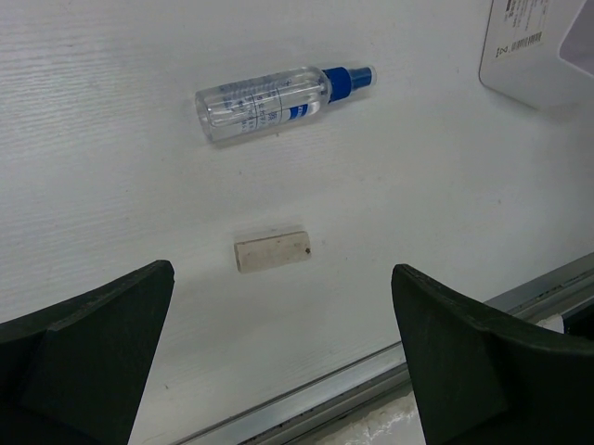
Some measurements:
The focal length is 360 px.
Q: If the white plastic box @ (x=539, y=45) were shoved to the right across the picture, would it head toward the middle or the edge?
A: The edge.
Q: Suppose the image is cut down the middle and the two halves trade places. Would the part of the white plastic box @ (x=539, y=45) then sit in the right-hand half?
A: No.
